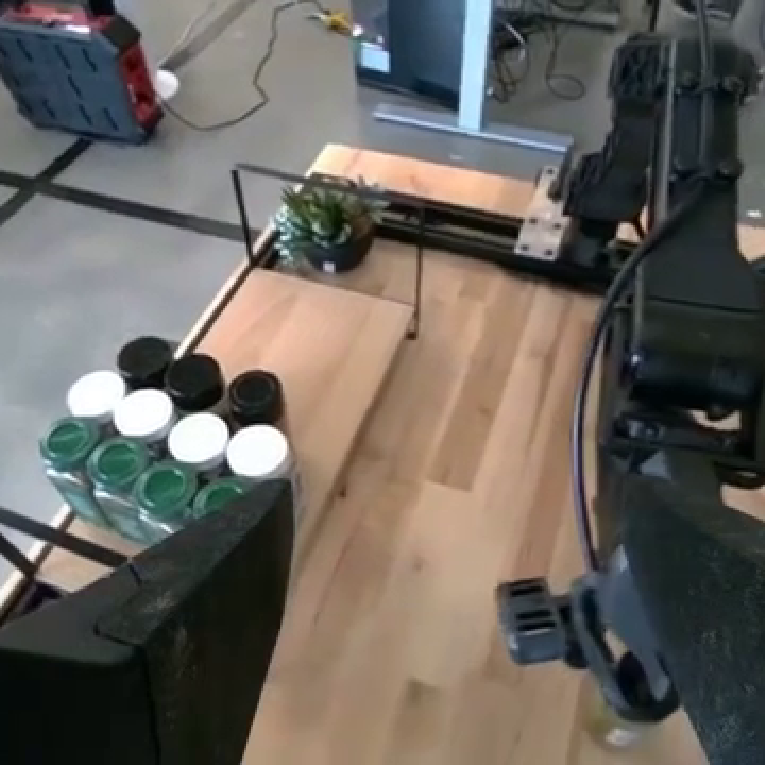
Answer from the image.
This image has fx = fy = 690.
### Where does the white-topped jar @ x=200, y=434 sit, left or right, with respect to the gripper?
left

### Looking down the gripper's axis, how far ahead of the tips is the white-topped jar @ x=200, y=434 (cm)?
~37.7 centimeters

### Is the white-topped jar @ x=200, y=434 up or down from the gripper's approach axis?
down

